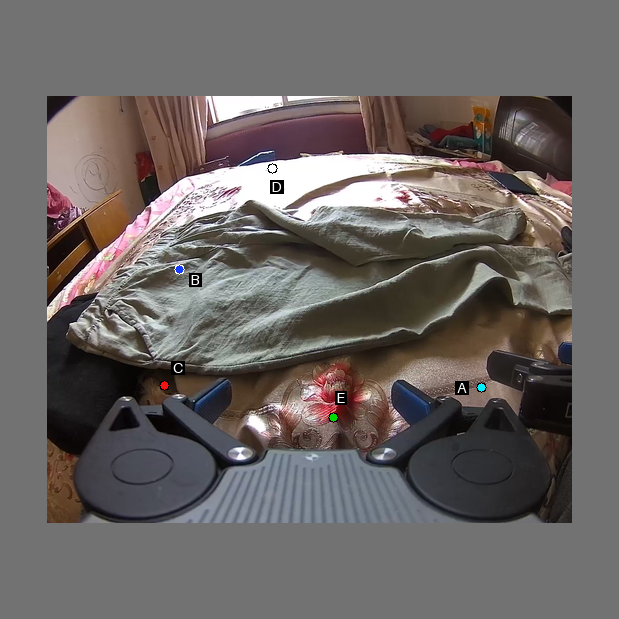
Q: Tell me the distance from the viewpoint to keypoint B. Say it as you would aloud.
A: twenty-nine centimetres
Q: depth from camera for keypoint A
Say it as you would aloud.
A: sixteen centimetres
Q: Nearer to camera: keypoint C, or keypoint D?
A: keypoint C
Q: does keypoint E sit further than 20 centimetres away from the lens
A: no
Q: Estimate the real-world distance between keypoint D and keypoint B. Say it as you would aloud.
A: eighty-three centimetres
